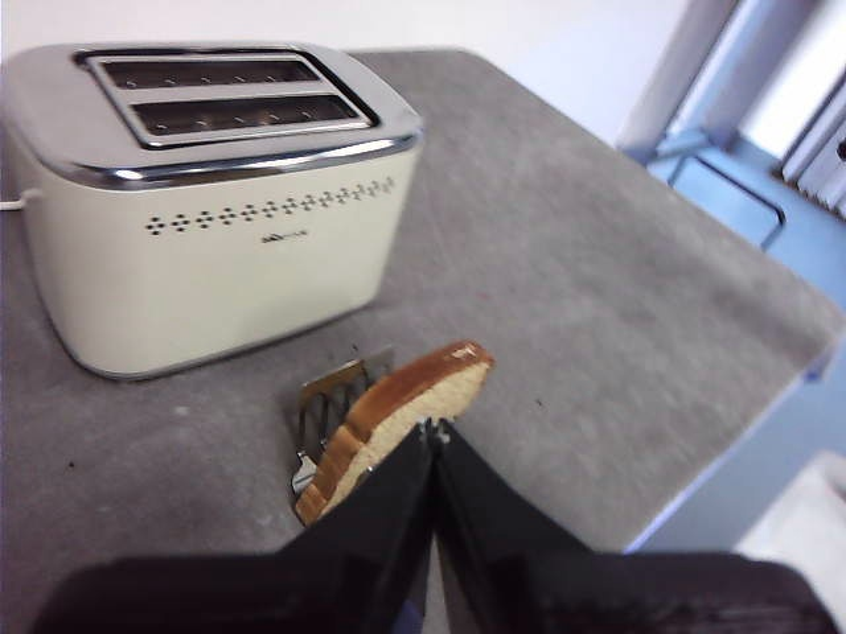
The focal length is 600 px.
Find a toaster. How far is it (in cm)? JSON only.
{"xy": [216, 188], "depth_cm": 33.5}
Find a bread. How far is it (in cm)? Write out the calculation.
Position in the image: (439, 383)
Opposite edges: (316, 473), (483, 350)
Size in the image = sqrt((483 - 316)**2 + (473 - 350)**2) = 207 px
Physical size ~ 11.9 cm
Depth = focal length * physical size / size in the image = 600 * 11.9 / 207 = 34.5 cm
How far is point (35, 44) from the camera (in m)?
0.68
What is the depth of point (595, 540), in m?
0.44
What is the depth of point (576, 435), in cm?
50.5
